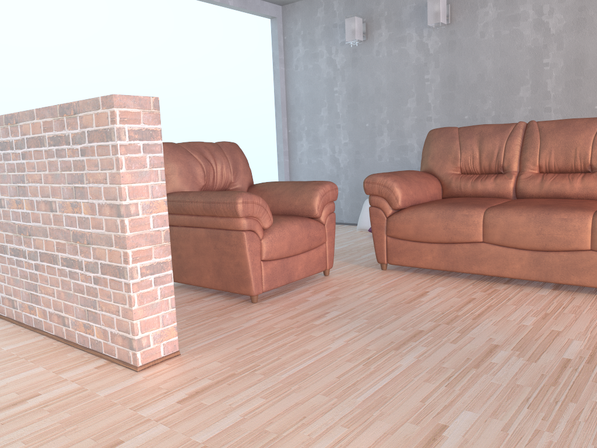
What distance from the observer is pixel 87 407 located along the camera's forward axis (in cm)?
174

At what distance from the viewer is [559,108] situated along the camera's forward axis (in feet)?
13.9

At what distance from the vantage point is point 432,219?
3191 millimetres

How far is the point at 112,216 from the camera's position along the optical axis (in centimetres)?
198

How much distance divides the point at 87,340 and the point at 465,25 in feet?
13.4

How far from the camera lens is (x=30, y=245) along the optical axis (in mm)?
2463

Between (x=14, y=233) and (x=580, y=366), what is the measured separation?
256cm

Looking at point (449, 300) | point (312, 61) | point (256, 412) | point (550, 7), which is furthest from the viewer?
point (312, 61)

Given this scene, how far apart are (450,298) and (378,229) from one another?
2.65 feet

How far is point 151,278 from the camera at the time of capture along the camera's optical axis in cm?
204

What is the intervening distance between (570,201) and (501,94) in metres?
1.76

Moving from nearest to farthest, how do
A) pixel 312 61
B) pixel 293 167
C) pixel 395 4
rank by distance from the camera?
pixel 395 4, pixel 312 61, pixel 293 167

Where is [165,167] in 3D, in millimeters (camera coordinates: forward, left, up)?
(3171, 817, 345)

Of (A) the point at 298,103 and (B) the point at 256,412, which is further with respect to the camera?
(A) the point at 298,103

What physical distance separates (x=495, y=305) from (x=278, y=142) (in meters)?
3.89

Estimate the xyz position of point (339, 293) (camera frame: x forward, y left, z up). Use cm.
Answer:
(299, -24, -40)

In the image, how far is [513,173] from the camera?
351cm

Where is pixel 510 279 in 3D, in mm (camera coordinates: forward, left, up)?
(3129, -1282, -337)

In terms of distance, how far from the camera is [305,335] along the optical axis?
91.8 inches

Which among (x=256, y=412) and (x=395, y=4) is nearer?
(x=256, y=412)

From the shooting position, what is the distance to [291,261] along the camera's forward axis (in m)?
3.07

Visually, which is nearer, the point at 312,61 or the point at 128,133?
the point at 128,133

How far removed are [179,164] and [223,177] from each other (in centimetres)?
36
